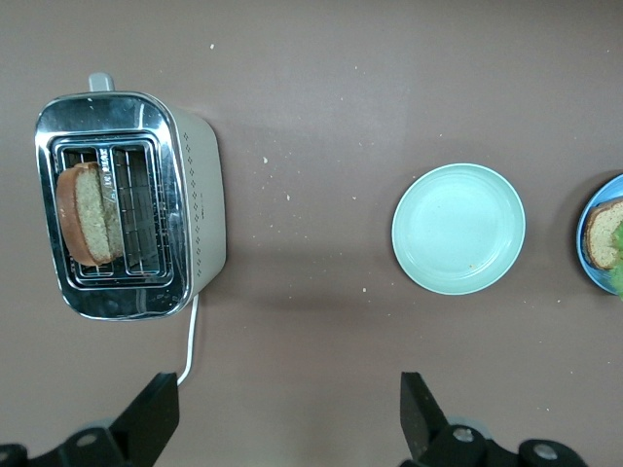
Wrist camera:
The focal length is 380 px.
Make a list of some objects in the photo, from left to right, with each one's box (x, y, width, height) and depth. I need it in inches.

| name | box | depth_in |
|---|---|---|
| silver toaster | [35, 74, 191, 246] | 15.4 |
| bread slice | [56, 162, 67, 104] | 14.6 |
| blue plate | [392, 163, 134, 132] | 22.7 |
| blue plate | [576, 175, 47, 120] | 22.0 |
| bread slice | [584, 198, 39, 71] | 21.7 |

